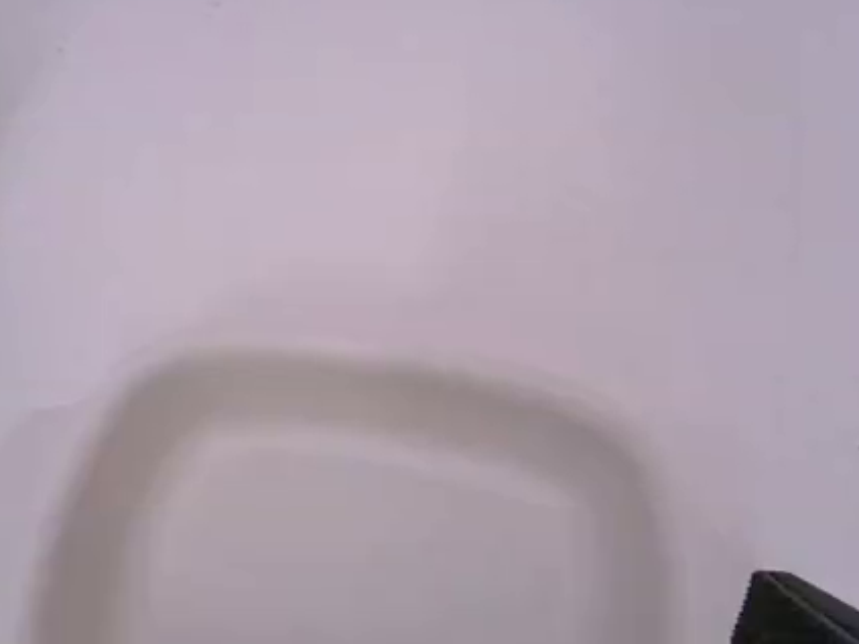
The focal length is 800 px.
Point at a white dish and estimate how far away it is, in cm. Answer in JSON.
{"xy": [354, 547], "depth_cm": 27.1}
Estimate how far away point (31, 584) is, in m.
0.23
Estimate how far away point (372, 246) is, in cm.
33.8
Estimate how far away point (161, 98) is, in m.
0.39
